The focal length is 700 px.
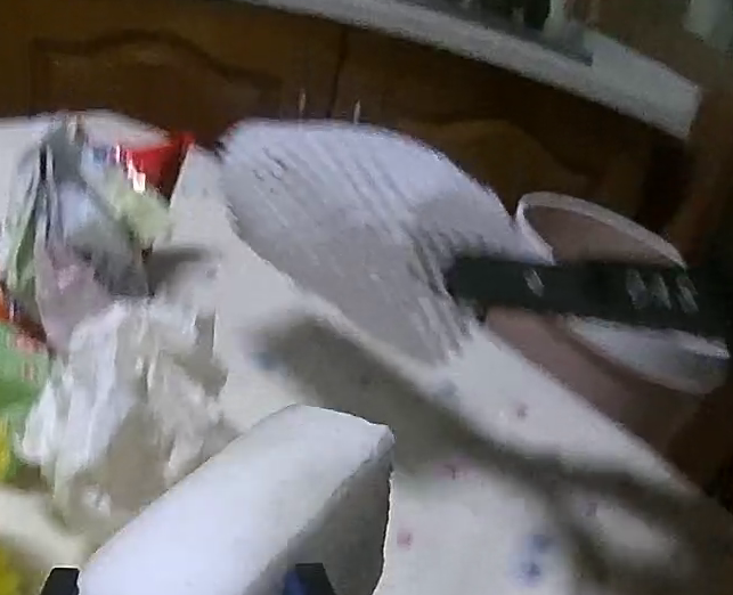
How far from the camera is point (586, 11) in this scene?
50.98 inches

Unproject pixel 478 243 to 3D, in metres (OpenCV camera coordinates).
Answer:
(0.038, -0.019, 0.237)

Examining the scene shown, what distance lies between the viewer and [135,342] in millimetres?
202

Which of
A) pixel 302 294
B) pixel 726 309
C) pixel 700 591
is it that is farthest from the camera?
pixel 302 294

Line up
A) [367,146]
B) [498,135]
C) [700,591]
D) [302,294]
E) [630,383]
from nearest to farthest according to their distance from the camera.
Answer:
[367,146] < [700,591] < [302,294] < [630,383] < [498,135]

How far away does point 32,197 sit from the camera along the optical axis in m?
0.218

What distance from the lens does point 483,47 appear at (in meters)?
0.838

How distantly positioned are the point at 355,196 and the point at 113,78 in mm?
729

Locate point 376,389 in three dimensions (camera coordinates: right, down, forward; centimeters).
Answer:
(0.5, 4.1, 31.5)

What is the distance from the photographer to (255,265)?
38.4cm

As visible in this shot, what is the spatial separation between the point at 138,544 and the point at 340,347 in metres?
0.232

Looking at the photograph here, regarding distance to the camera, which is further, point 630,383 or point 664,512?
point 630,383

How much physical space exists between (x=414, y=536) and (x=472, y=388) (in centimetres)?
10.9

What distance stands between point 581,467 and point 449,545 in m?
0.098

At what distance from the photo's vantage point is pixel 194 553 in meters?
0.107

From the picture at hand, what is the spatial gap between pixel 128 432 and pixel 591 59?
0.972 m

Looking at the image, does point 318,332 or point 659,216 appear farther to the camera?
point 659,216

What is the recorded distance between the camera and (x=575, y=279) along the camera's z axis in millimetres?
193

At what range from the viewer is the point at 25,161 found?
220 millimetres

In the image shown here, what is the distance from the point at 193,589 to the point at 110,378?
101 millimetres

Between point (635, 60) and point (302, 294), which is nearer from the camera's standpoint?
point (302, 294)

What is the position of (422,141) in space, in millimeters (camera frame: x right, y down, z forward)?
(79, -203, 914)

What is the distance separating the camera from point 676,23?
1.057m
